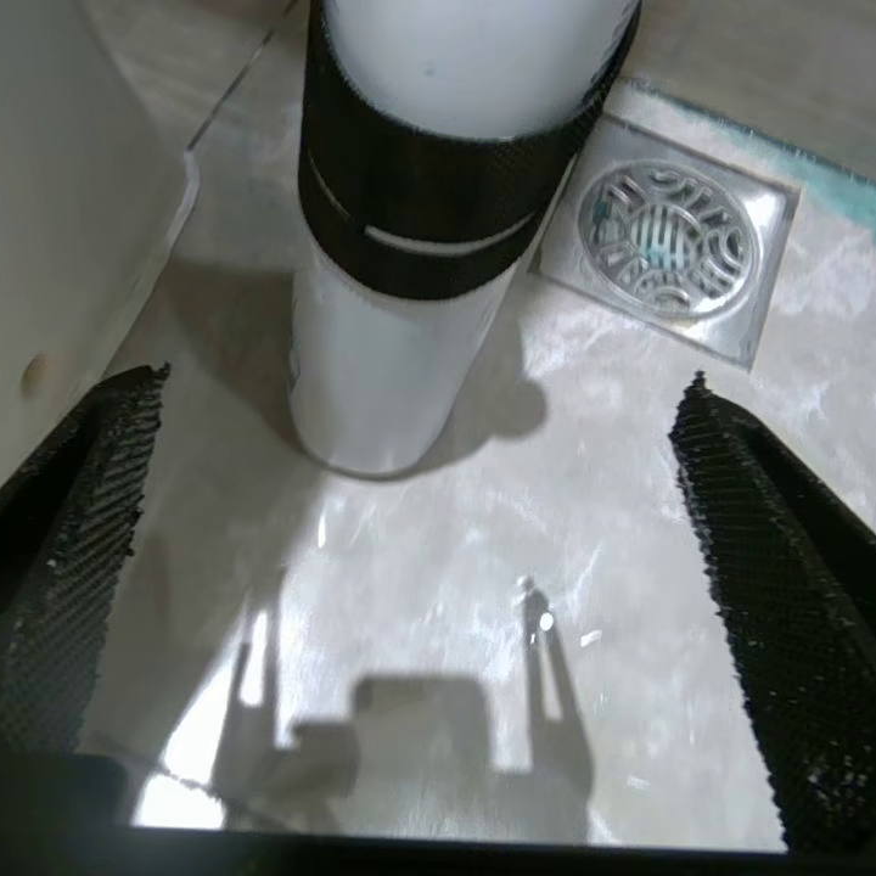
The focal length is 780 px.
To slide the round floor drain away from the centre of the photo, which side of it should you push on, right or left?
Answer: Left.
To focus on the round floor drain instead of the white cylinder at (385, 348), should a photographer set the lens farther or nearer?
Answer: Farther.
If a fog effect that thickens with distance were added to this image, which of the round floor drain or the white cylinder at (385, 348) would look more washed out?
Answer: The round floor drain.
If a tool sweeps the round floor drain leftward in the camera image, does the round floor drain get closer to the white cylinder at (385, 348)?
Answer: Yes.
